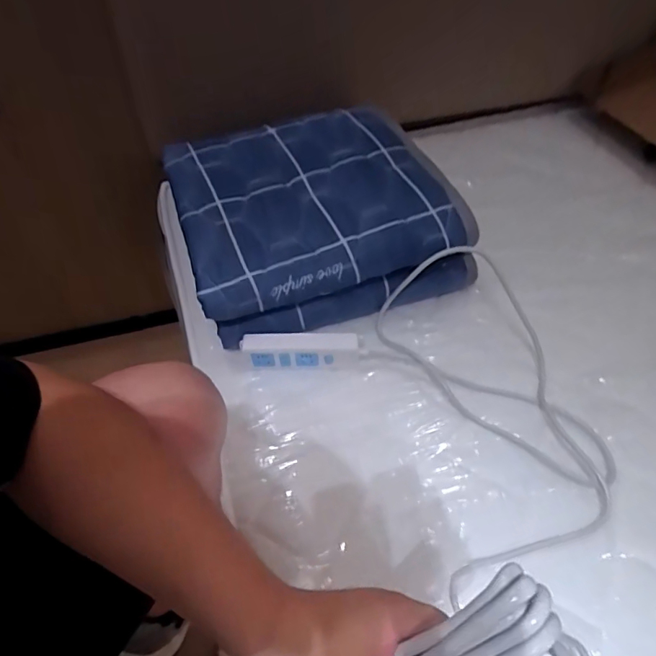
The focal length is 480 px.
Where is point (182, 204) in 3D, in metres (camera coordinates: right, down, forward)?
(-0.214, -0.180, 0.708)

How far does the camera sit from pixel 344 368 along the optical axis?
0.708 meters

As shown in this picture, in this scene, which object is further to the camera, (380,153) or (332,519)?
(380,153)

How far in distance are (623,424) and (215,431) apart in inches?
21.87

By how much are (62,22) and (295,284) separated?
0.367 m

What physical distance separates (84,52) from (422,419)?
0.563m

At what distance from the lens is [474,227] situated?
2.454 ft

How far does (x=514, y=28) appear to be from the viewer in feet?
3.047

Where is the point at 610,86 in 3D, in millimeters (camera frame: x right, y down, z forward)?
(573, -488, 1009)

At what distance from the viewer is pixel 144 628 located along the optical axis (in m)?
0.589

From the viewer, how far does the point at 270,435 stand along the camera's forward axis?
2.132 feet

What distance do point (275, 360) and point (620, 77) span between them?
911 mm

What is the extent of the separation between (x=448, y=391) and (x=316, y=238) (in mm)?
291

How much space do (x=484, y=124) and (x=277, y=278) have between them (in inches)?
26.81

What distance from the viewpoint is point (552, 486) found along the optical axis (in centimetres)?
59.5

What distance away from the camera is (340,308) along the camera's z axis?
74.1 cm

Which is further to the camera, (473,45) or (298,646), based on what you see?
(473,45)

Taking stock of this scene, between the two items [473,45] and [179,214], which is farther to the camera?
[473,45]

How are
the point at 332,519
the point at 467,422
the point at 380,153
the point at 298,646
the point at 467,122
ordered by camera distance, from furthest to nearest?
the point at 467,122
the point at 380,153
the point at 467,422
the point at 332,519
the point at 298,646

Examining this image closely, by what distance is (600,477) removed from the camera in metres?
0.602

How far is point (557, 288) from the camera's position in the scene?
2.501ft

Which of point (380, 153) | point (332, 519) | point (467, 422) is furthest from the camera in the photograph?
point (380, 153)

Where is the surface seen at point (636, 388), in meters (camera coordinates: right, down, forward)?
(0.432, 0.085, 0.668)
